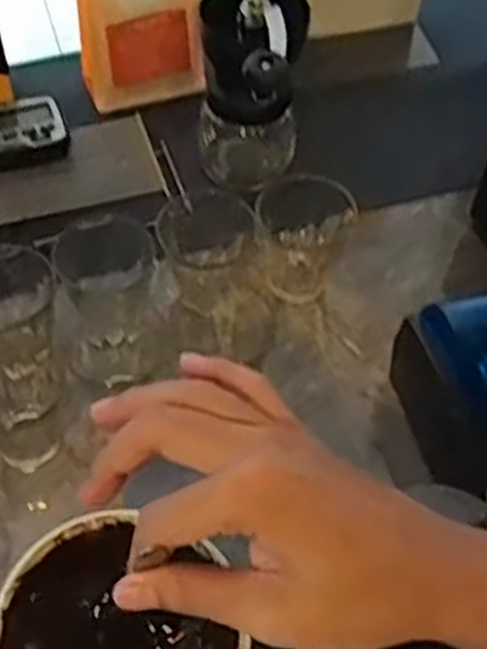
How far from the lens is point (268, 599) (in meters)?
0.321

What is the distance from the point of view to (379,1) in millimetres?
952

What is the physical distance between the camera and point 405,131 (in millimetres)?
994

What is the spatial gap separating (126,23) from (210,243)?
0.753ft

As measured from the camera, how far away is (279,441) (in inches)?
13.22

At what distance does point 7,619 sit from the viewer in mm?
382

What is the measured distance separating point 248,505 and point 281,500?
0.012m

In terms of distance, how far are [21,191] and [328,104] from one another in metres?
0.394

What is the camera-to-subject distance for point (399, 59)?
977mm

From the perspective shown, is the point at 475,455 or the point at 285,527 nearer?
the point at 285,527

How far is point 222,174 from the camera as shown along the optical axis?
0.852 m

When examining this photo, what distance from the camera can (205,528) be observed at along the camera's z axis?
32.0 cm

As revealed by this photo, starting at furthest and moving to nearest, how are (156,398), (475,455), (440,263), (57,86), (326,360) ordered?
(57,86) > (440,263) > (326,360) > (475,455) > (156,398)

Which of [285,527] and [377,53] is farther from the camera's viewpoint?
[377,53]

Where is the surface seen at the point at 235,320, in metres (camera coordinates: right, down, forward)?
(-0.007, -0.003, 0.717)

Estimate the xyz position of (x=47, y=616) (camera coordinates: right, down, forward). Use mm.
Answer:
(-92, 138, 397)

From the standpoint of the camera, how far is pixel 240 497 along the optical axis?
313mm

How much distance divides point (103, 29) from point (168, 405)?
1.903 feet

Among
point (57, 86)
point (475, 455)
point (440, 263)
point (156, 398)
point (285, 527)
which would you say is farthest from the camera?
point (57, 86)

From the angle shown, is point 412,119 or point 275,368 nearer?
point 275,368

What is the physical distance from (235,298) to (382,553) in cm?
42.1

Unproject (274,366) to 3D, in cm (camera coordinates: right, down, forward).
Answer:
(2.5, 3.5, 73.5)

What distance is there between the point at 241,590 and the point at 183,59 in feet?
2.116
